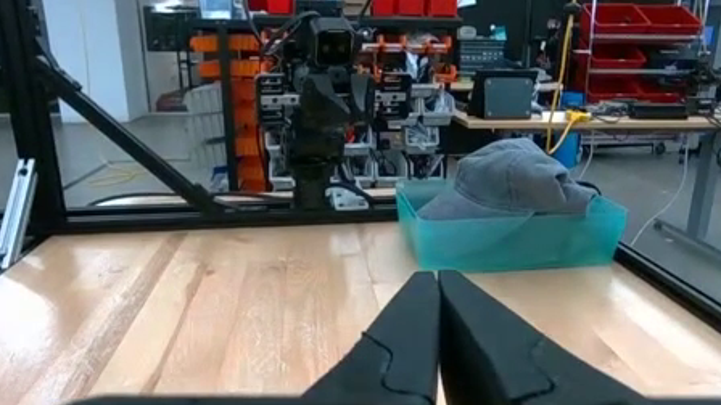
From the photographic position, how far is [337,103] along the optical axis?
1.884ft

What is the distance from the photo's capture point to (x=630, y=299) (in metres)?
0.53

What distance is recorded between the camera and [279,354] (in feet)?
1.46

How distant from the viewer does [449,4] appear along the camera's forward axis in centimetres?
226.4

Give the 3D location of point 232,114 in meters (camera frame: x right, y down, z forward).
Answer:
(-0.680, -0.468, 2.799)

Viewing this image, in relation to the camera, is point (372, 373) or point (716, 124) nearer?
point (372, 373)

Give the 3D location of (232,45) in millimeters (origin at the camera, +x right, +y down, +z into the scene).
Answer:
(-659, -811, 2706)

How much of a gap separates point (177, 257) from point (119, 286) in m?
0.09

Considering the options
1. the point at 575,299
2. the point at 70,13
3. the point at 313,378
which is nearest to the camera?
the point at 313,378

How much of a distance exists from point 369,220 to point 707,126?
2.30 meters

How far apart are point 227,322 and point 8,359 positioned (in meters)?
0.18

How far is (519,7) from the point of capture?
465.8 centimetres

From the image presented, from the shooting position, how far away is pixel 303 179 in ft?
2.51

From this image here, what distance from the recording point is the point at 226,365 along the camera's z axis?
430 mm

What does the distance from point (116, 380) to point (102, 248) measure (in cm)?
32.4

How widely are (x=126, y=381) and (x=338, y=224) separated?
407 mm

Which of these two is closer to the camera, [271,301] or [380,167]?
[271,301]

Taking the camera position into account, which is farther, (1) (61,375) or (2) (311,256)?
(2) (311,256)

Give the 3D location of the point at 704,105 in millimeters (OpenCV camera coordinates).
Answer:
(1810, -513, 2636)

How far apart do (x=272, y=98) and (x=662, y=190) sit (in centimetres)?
392.6

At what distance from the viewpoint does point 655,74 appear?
4.65m

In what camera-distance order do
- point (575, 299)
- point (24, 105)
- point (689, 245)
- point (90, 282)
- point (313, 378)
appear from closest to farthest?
point (313, 378)
point (575, 299)
point (90, 282)
point (24, 105)
point (689, 245)

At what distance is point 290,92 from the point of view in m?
0.61
